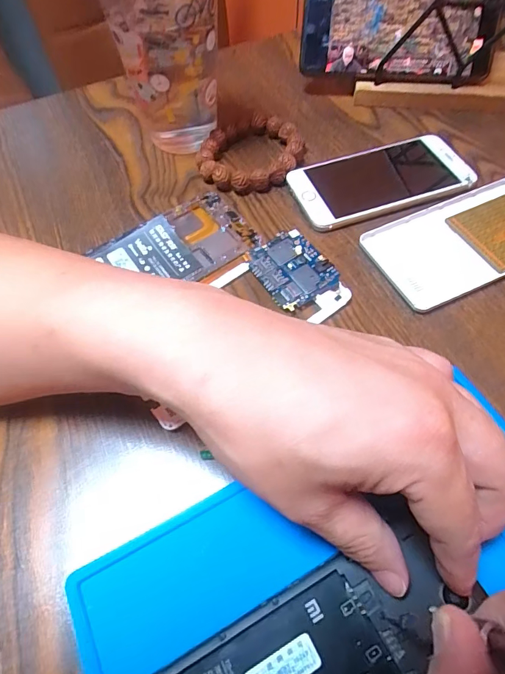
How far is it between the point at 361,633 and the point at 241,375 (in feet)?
0.406

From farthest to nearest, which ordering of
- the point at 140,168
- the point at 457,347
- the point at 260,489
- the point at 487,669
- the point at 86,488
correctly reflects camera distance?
the point at 140,168, the point at 457,347, the point at 86,488, the point at 260,489, the point at 487,669

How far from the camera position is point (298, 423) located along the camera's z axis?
0.466 feet

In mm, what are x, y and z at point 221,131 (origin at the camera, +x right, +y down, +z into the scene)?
(-25, -169, 345)

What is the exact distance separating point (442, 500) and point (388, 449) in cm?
2.7

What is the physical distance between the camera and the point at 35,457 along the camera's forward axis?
8.89 inches

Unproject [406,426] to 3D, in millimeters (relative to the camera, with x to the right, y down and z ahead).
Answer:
(50, 29, 136)

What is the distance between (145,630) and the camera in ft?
0.613

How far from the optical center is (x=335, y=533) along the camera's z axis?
0.538 ft

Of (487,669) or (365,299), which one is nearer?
(487,669)

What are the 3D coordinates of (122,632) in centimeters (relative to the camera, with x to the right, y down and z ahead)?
(-5.8, 13.0, 18.6)

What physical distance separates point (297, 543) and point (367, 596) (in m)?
0.036

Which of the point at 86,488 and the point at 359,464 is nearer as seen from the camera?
the point at 359,464

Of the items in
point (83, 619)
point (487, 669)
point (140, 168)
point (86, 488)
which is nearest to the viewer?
point (487, 669)

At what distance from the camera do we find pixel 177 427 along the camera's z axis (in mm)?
226

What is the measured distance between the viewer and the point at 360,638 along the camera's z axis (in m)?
0.175

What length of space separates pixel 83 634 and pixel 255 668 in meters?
0.076

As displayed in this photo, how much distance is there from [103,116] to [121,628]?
0.404 meters

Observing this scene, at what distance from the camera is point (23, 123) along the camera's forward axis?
393mm

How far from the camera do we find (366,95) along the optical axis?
14.98 inches

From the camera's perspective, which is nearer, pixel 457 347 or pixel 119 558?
pixel 119 558

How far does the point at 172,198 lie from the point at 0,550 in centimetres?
25.2

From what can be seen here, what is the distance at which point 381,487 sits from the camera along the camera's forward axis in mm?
142
